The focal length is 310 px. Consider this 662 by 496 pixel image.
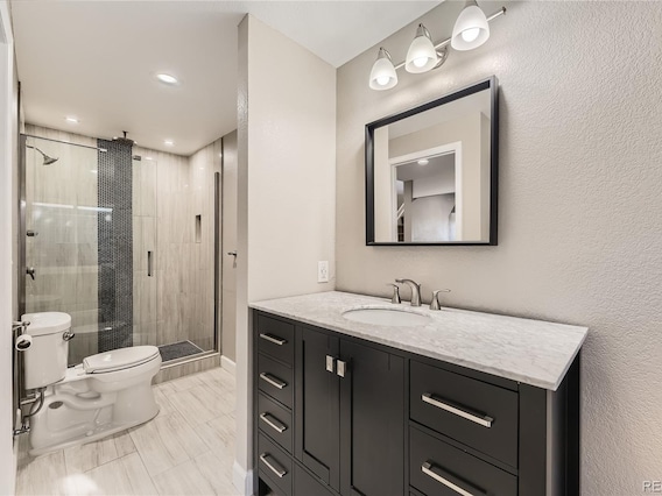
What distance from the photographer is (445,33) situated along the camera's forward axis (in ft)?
4.73

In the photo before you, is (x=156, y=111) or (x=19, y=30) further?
(x=156, y=111)

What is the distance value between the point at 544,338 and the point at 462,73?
3.91ft

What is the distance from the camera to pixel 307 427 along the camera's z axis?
4.09 ft

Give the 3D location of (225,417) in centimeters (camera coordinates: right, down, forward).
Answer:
(-76, 124, 227)

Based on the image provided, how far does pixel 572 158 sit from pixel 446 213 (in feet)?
1.70

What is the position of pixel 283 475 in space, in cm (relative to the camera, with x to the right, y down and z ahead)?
(-20, 100, 135)

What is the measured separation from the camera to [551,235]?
44.8 inches

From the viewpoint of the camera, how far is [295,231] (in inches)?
69.4

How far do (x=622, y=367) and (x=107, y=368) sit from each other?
2.71m

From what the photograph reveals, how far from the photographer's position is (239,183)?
1637 millimetres

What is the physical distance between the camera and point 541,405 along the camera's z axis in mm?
665

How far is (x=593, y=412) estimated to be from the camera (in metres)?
1.03

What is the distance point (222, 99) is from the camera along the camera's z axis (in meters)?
2.48

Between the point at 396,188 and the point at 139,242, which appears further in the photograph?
the point at 139,242

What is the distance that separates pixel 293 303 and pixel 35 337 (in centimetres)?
161

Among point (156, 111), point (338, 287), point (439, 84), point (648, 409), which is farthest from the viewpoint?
point (156, 111)

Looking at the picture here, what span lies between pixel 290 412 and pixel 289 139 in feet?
4.56

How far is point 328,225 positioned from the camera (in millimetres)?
1950

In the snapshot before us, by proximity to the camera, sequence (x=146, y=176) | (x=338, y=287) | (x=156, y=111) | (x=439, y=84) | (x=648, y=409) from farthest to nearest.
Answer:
(x=146, y=176) > (x=156, y=111) > (x=338, y=287) > (x=439, y=84) > (x=648, y=409)

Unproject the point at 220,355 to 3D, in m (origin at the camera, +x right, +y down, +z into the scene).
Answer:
(-1.15, 1.13, 3.26)

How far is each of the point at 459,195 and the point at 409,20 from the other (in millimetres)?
973

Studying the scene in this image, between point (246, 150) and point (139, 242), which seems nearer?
point (246, 150)
